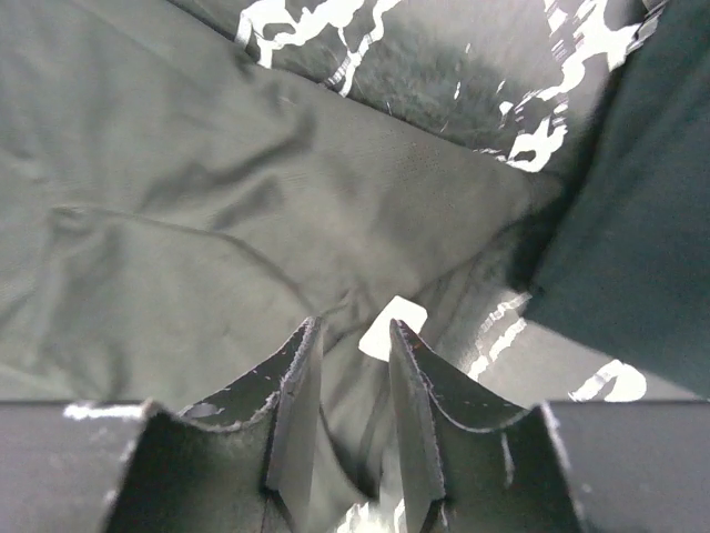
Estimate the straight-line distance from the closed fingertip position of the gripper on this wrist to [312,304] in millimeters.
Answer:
81

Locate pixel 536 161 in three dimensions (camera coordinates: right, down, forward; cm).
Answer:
(7.8, -4.9, 19.2)

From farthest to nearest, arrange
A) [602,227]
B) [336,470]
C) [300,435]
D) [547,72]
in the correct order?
[336,470] > [547,72] > [602,227] > [300,435]

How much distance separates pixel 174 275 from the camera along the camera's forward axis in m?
0.236

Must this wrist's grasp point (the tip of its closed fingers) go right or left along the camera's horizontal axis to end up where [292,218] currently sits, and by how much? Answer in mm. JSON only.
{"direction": "left", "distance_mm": 32}

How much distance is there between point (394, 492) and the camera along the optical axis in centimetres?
24.8

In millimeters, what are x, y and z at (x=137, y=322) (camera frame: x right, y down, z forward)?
(-128, 29, 248)

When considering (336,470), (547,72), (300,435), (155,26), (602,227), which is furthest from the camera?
(336,470)

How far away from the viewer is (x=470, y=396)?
0.081 meters

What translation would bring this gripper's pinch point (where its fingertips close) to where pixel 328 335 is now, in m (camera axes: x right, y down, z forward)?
(-0.014, 0.015, 0.080)

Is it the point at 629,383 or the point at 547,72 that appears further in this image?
the point at 629,383

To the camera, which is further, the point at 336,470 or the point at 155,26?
the point at 336,470

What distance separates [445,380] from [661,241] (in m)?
0.106

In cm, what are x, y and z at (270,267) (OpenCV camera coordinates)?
(-4.6, -0.2, 22.5)

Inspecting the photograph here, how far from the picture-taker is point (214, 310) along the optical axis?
23.8 centimetres

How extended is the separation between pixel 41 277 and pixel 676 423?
303 millimetres

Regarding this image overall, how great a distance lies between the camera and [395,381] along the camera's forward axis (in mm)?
122

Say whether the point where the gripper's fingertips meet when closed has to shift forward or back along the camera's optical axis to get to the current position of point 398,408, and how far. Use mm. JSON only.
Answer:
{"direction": "back", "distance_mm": 37}

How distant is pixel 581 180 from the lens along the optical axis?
0.625ft

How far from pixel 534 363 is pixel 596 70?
0.135m

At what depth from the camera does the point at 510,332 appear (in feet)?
0.699

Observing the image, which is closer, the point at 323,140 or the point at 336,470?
the point at 323,140

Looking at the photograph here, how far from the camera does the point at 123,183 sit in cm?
22.8

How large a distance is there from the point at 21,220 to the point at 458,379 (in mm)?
267

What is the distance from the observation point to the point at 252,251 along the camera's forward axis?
0.737ft

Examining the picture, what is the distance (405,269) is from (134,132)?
0.154 metres

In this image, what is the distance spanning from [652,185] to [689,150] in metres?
0.014
